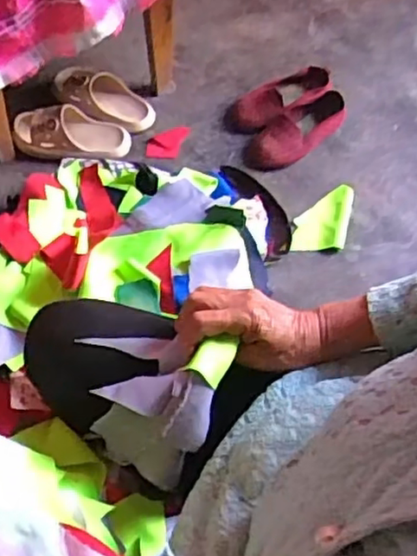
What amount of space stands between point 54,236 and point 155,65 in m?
0.429

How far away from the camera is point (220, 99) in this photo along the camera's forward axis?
1310 mm

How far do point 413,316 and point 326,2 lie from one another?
1131 mm

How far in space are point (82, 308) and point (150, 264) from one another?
40.2 centimetres

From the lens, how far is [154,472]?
1.818ft

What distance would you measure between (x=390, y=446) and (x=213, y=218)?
0.774 metres

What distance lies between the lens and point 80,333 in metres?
0.576

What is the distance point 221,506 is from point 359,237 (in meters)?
0.762

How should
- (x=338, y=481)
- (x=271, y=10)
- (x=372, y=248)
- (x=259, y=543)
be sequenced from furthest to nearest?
(x=271, y=10), (x=372, y=248), (x=259, y=543), (x=338, y=481)

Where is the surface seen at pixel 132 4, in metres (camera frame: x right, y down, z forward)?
(-0.108, -0.389, 0.910)

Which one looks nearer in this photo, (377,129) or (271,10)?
(377,129)

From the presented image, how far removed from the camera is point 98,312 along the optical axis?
0.605m

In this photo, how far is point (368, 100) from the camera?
51.97 inches

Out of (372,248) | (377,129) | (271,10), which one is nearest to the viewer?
(372,248)

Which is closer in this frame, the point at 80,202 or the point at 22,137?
the point at 80,202

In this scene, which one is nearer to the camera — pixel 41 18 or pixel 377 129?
pixel 41 18

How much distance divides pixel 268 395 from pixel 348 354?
0.077 m

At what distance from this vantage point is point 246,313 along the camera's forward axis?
0.529 meters

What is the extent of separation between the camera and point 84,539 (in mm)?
478

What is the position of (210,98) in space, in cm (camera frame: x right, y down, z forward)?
(0.4, -36.6, 130.7)

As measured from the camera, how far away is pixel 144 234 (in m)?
1.039

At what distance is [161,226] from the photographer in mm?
1054

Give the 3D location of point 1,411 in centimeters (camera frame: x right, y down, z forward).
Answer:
(-30.9, 19.9, 95.6)
